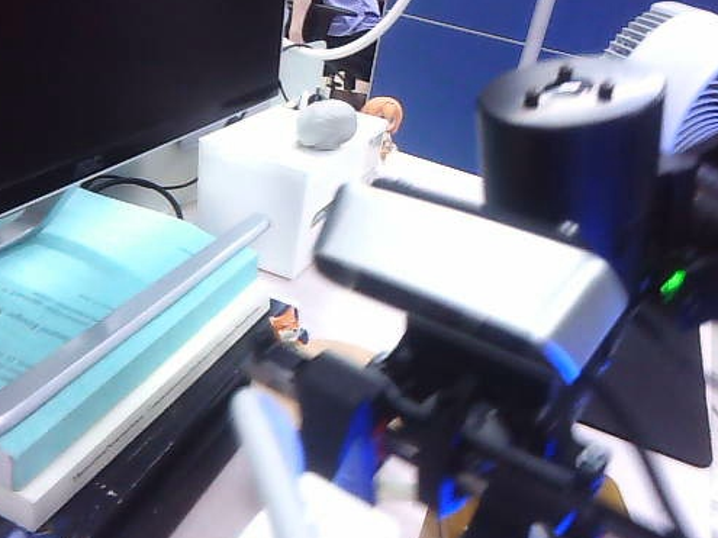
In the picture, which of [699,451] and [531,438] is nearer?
[531,438]

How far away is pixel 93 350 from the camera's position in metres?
0.38

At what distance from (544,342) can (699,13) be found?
779 millimetres

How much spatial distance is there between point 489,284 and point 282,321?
316mm

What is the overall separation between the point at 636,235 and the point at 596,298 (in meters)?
0.09

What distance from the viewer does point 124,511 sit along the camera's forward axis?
36.4 centimetres

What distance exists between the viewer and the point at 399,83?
2.68 meters

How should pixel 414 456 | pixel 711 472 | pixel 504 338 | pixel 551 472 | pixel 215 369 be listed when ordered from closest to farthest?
1. pixel 504 338
2. pixel 551 472
3. pixel 414 456
4. pixel 215 369
5. pixel 711 472

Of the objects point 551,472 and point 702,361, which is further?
point 702,361

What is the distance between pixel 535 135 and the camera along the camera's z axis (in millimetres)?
196

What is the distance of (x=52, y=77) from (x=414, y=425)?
0.887 ft

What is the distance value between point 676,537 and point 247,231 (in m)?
0.41

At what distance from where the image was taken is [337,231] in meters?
0.17

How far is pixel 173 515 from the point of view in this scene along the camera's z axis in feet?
1.32

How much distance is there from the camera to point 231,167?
64.9 centimetres

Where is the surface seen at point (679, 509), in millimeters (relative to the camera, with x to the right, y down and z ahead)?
(234, 176, 490)

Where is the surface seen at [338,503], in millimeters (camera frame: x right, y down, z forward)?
(-5, 58, 162)

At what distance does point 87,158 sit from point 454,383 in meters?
0.28

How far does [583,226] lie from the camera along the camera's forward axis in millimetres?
209

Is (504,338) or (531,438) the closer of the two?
(504,338)

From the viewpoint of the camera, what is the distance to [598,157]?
19.6 cm

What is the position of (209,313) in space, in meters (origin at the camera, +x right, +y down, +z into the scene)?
(-0.110, 0.033, 0.479)

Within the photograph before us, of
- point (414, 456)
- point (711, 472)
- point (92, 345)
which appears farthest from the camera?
point (711, 472)
